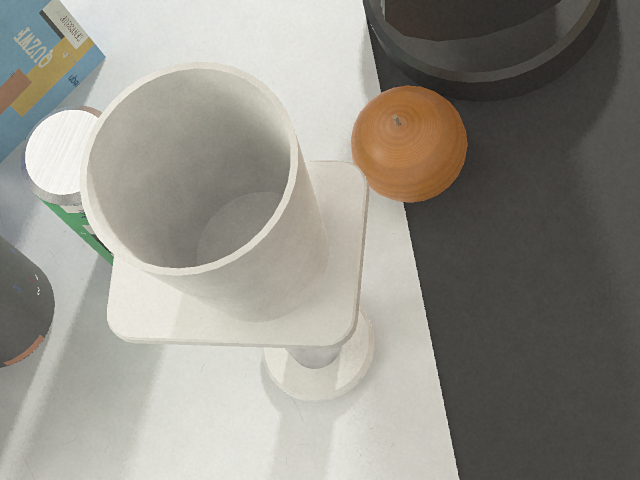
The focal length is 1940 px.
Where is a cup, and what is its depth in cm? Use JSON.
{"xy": [207, 190], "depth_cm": 87.3}
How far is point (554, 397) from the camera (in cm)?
100.3
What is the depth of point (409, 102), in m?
1.013
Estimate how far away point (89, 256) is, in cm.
108.9
